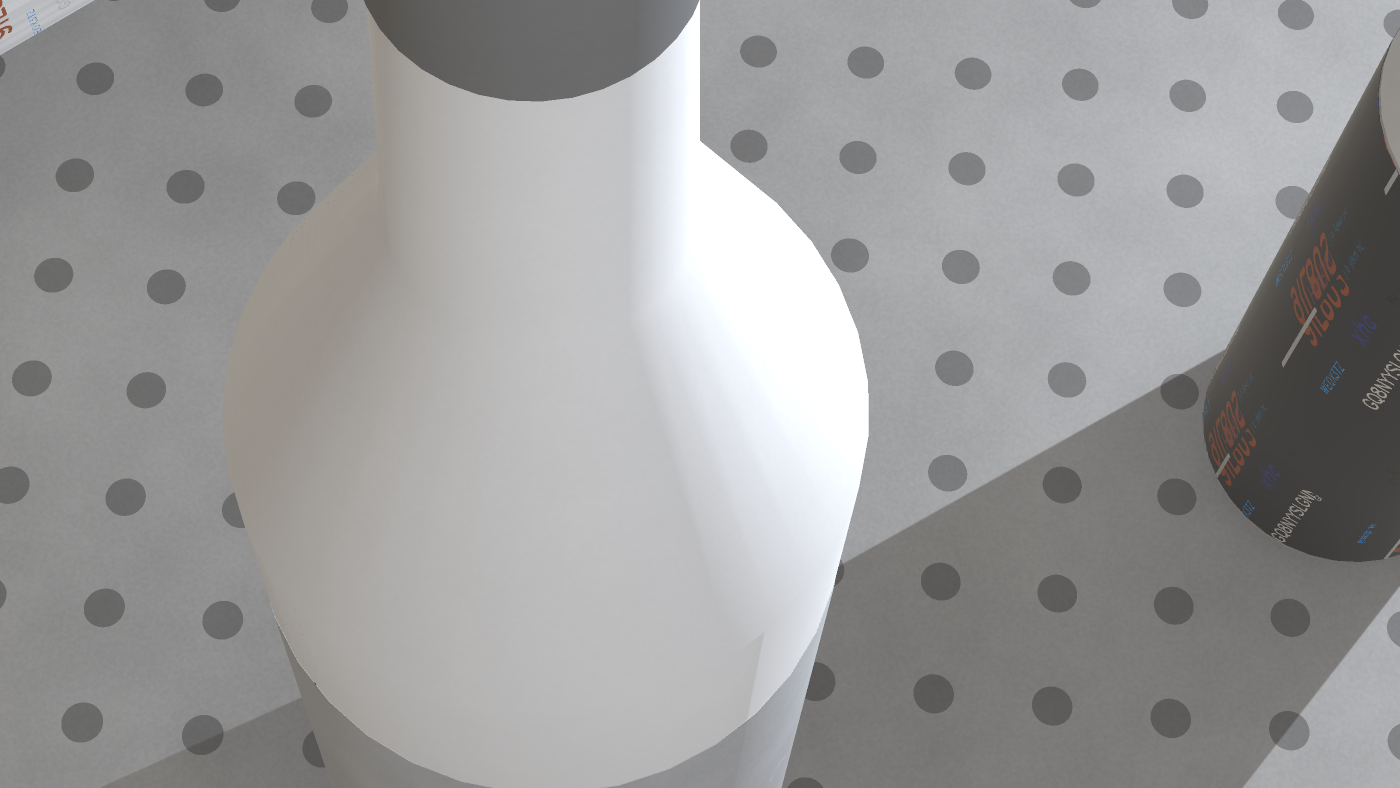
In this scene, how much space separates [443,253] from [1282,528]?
0.939 feet

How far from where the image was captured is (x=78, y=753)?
487 mm

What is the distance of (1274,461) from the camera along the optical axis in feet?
1.591

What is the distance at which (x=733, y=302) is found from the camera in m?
0.278

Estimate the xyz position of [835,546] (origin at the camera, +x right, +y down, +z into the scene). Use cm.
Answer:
(1.6, 1.8, 31.2)

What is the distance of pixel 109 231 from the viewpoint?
1.733 ft

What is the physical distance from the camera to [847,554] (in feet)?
1.666

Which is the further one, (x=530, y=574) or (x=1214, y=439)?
(x=1214, y=439)

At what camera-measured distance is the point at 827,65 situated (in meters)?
0.549

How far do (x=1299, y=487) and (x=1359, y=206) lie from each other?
3.32 inches

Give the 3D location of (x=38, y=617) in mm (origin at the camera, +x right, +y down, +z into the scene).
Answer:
(-122, 41, 497)

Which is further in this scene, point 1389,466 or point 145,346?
point 145,346

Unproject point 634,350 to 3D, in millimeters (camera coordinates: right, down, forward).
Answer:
(-7, -4, 267)

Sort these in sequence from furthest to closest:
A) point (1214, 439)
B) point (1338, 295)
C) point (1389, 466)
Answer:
point (1214, 439) → point (1389, 466) → point (1338, 295)

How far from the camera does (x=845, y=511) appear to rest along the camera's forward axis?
1.021 feet

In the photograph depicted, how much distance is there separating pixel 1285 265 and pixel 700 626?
192mm

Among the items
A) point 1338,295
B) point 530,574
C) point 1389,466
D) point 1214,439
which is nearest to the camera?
point 530,574

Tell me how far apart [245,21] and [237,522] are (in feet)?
0.357

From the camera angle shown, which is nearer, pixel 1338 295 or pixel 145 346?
pixel 1338 295

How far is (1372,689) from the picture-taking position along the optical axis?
501 millimetres

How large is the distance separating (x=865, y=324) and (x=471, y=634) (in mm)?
244

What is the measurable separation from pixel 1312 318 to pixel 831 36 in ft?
0.473

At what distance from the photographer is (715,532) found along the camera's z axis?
0.291 m
